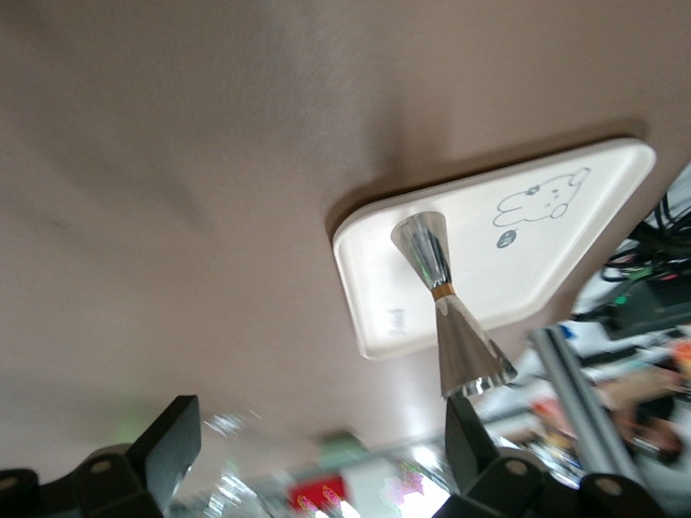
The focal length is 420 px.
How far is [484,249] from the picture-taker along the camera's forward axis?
0.350 metres

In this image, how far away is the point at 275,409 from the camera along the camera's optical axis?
2.263ft

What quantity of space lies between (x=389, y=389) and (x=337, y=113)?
65.1 centimetres

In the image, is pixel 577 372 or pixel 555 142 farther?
pixel 577 372

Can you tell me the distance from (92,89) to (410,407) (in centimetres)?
97.3

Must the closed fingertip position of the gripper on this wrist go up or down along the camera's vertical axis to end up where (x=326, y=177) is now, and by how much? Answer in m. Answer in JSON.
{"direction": "up", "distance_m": 0.110}

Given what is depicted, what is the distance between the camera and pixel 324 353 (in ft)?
1.623

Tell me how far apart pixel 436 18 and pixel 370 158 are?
7.6 cm

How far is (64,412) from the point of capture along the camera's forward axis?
463 mm

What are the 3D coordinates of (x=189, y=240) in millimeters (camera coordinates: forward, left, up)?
(249, 95, 14)

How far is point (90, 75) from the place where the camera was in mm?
152

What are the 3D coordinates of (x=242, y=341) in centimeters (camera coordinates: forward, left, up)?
(40.6, 10.3, -7.6)

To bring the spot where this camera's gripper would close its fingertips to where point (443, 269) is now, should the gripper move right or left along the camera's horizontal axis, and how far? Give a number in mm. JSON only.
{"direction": "right", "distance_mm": 73}

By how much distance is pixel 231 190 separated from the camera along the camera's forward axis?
0.221 meters

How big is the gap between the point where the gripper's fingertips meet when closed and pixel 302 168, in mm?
126

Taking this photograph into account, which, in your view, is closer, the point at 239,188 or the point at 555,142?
the point at 239,188

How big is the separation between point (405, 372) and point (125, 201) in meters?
0.558

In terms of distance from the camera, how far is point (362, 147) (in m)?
0.217

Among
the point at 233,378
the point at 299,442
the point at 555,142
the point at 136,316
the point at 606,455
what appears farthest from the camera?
the point at 299,442

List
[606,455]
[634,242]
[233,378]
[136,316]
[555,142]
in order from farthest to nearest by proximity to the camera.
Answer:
1. [606,455]
2. [233,378]
3. [634,242]
4. [136,316]
5. [555,142]

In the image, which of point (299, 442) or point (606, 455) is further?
point (299, 442)

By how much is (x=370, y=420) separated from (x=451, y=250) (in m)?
0.813

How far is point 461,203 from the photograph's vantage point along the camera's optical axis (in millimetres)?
279

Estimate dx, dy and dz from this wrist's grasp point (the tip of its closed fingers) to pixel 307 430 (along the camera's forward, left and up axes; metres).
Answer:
(0.784, 0.085, -0.316)

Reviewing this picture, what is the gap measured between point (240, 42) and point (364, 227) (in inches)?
5.51

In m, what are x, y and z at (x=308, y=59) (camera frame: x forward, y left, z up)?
(0.167, 0.016, 0.082)

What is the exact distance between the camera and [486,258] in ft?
1.202
